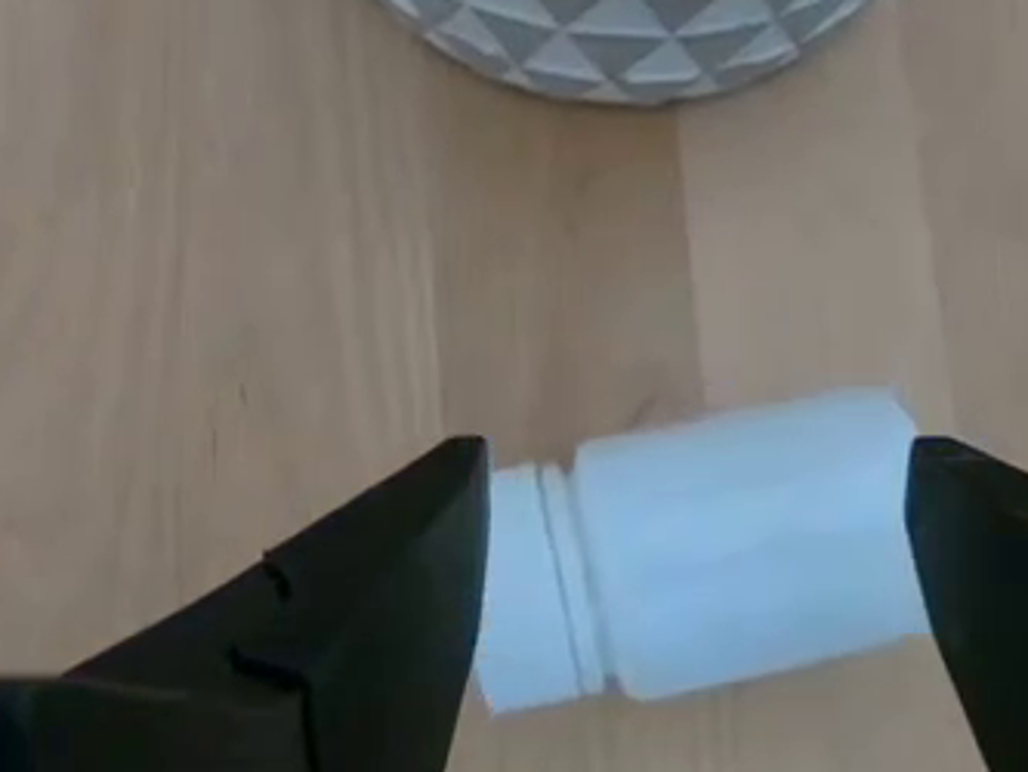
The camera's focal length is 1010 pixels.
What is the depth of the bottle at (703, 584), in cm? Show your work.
Physical span ≈ 3.8 cm
Endpoints: (672, 428), (723, 682)
Span in pixels = √((723 - 672)² + (682 - 428)²) = 259 px
Distance from the camera = focal length · physical span / span in pixels = 1010 · 3.8 / 259 = 14.8 cm
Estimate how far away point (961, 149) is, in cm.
19.4
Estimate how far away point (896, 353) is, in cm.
18.4
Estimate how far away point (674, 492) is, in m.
0.15
